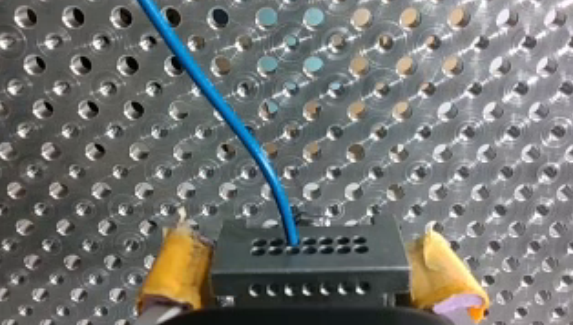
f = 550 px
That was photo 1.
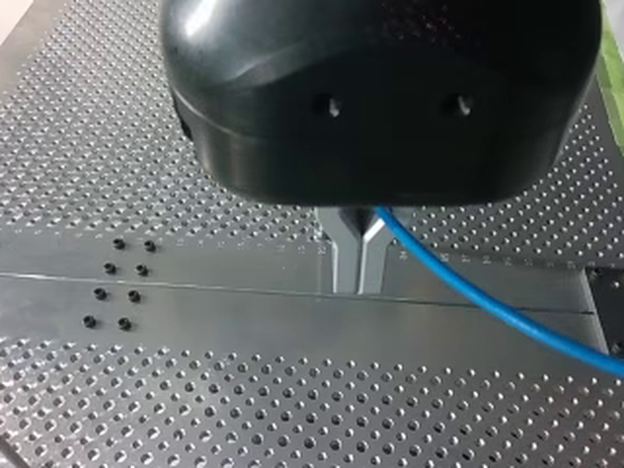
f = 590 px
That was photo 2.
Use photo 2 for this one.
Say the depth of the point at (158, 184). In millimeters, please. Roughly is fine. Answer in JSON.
{"estimate_mm": 637}
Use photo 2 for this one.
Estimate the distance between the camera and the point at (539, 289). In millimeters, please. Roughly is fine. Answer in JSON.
{"estimate_mm": 551}
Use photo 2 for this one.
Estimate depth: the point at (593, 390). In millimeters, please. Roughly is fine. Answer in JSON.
{"estimate_mm": 481}
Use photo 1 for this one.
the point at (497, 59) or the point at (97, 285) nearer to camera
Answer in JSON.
{"estimate": "point at (497, 59)"}
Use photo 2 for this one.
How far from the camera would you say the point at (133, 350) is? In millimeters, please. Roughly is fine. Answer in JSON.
{"estimate_mm": 500}
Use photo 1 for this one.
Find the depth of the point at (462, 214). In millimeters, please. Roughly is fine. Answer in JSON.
{"estimate_mm": 267}
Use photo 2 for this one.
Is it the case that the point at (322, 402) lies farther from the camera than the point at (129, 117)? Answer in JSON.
{"estimate": false}
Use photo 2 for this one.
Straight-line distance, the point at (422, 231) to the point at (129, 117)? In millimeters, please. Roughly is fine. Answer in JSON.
{"estimate_mm": 373}
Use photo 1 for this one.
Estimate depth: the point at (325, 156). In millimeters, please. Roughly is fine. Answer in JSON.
{"estimate_mm": 256}
